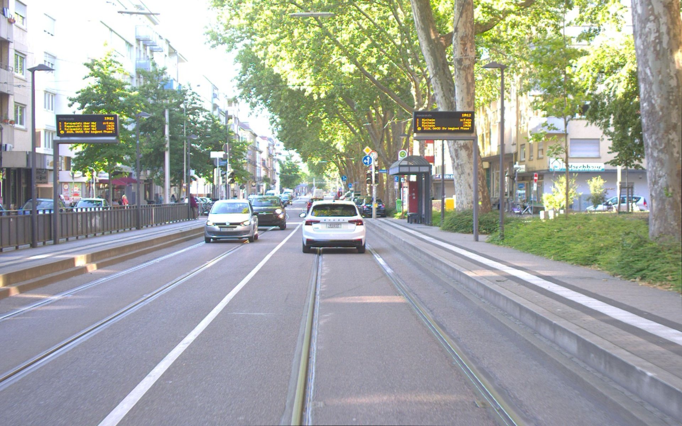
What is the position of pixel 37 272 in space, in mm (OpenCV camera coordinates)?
(-5029, 1056, 20334)

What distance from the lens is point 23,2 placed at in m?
63.2

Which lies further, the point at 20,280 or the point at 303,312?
the point at 20,280

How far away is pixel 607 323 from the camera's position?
1146 centimetres

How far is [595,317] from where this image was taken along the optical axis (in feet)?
39.2

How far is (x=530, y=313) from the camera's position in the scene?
13.2 meters

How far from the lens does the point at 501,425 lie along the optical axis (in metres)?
8.26

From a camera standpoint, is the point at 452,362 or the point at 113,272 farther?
the point at 113,272

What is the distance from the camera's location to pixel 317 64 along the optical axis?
7008 cm

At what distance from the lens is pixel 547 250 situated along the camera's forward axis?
2523 centimetres

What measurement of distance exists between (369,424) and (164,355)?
3845 millimetres

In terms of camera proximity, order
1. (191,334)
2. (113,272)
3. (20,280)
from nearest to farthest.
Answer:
1. (191,334)
2. (20,280)
3. (113,272)

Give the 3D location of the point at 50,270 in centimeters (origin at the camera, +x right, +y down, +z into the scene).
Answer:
(-503, 107, 2124)

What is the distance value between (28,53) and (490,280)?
170ft

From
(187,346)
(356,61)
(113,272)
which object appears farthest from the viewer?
(356,61)

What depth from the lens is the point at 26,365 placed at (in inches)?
446

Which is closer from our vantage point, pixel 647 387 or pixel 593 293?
pixel 647 387

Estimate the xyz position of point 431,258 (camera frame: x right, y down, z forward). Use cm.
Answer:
(203, 108, 2661)

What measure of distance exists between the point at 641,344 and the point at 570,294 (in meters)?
5.17

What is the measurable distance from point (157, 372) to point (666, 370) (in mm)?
4421

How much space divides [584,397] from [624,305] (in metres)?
4.36

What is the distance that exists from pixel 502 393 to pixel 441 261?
14.9 metres

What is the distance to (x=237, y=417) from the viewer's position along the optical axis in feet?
27.9
